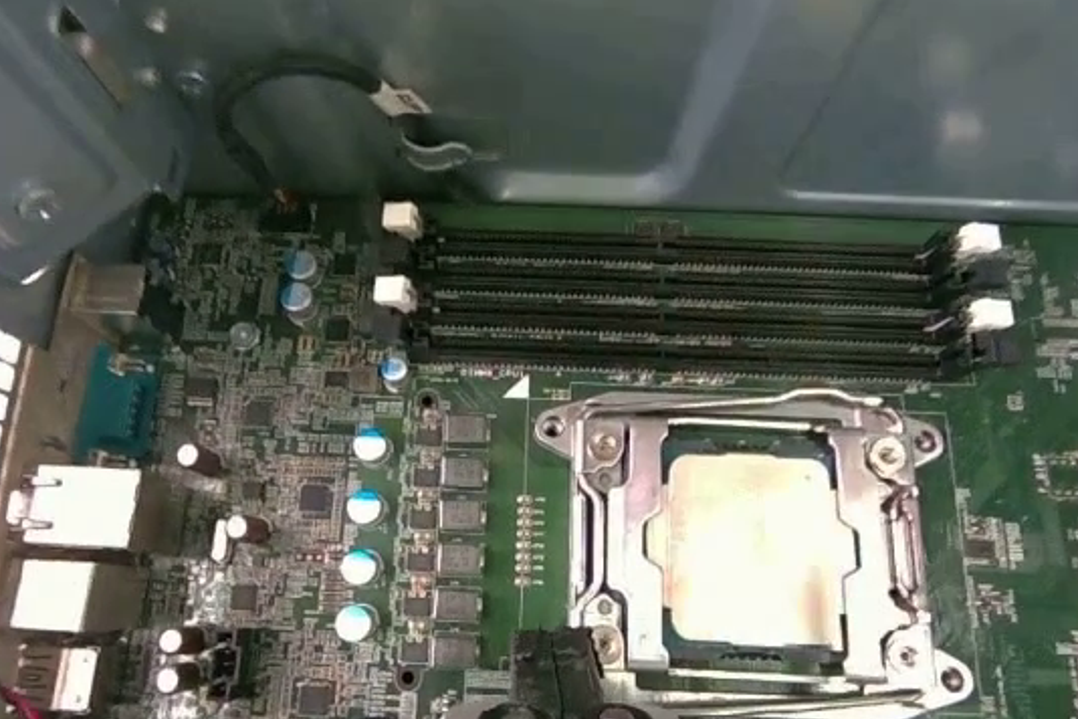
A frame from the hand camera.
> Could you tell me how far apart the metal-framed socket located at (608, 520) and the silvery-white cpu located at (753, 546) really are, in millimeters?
About 34 mm
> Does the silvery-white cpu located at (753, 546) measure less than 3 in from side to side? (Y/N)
Y
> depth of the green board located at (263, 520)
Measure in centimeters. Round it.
About 20 cm
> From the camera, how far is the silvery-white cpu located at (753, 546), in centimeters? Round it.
About 19 cm
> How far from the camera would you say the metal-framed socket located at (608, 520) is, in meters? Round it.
About 0.19 m
